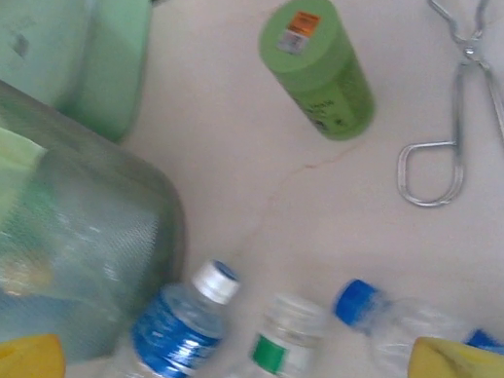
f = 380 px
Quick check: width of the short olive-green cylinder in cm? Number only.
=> 4.7
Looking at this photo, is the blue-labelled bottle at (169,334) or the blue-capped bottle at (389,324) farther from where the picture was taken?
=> blue-labelled bottle
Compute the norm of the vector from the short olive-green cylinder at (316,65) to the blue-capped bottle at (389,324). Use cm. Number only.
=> 15.5
